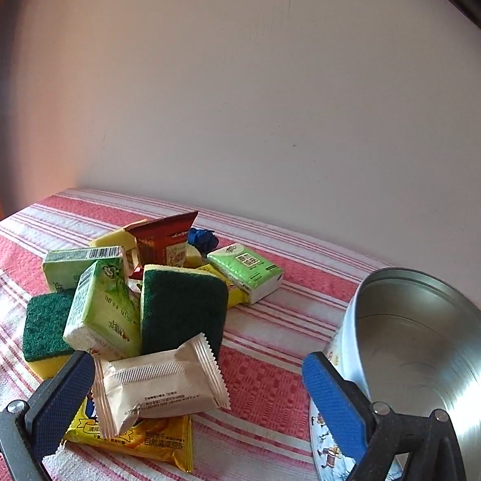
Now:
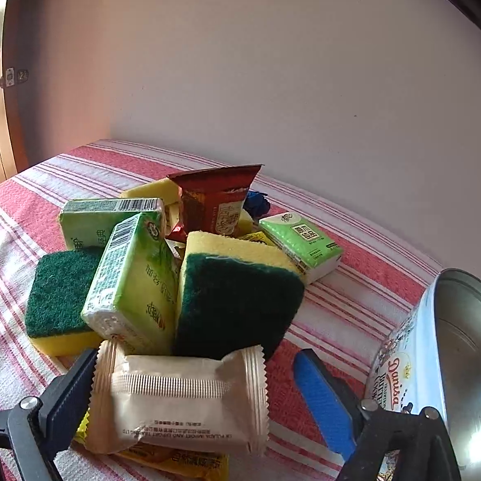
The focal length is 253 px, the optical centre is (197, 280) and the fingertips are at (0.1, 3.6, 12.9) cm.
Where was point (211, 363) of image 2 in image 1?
[170, 352]
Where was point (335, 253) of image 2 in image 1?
[275, 273]
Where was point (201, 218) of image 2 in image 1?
[154, 259]
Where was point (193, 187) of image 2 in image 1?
[145, 236]
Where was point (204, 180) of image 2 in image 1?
[152, 229]
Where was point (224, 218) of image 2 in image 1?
[172, 257]
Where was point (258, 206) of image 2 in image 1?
[207, 242]
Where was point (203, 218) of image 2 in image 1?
[156, 259]
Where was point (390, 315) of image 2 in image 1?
[333, 318]
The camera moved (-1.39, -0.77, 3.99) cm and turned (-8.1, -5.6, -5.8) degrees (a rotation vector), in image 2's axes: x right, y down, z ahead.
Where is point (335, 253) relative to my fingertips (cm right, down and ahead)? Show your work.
Match in image 1: (275, 273)
Lens distortion: too large to triangulate
Depth by eye: about 17.7 cm
Right of the camera: about 10.9 cm
Down from the camera: about -2.1 cm
From the fingertips = (right, down, depth) - fingertips = (10.9, -2.1, 17.7) - (0.1, 3.6, 12.9) = (10.8, -5.7, 4.8) cm
If I closed now, would that point be between the fingertips? no
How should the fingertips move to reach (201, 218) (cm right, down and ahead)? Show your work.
Match in image 1: (154, 259)
Lens distortion: too large to triangulate
Depth by eye: about 14.9 cm
Right of the camera: about 0.3 cm
Down from the camera: about -3.8 cm
From the fingertips = (right, down, depth) - fingertips = (0.3, -3.8, 14.9) - (0.1, 3.6, 12.9) = (0.2, -7.4, 2.0) cm
If I closed now, would that point be between the fingertips? no
